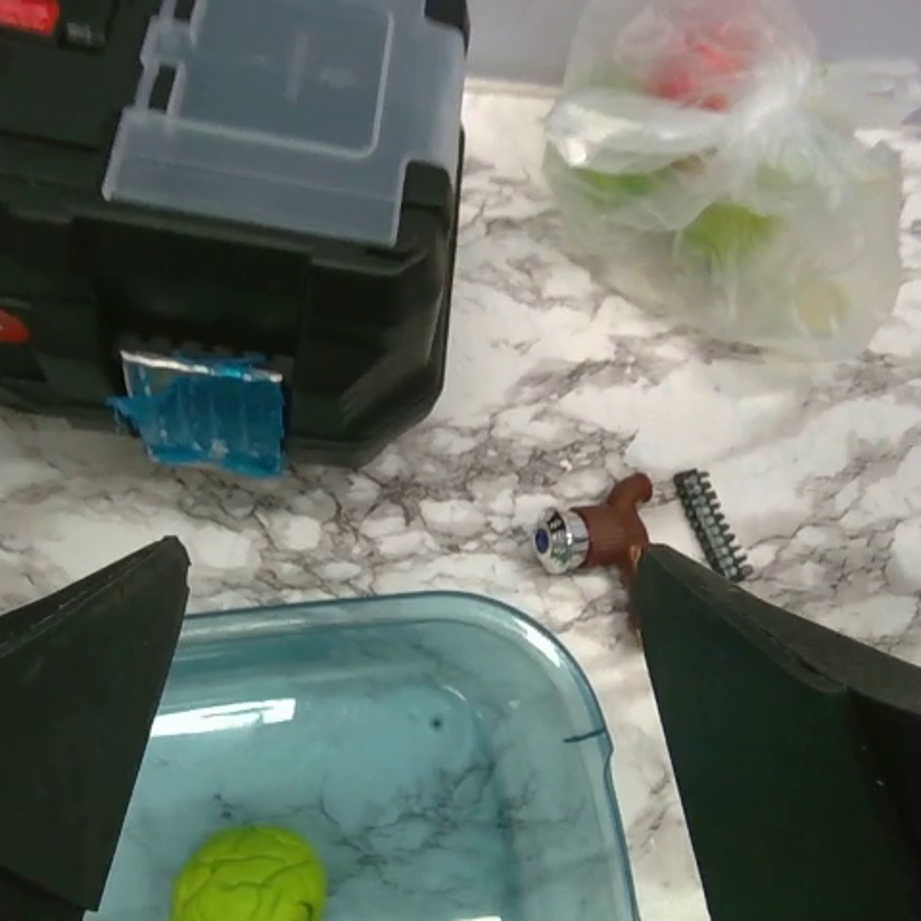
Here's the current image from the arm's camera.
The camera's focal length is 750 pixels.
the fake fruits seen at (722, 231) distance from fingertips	41 cm
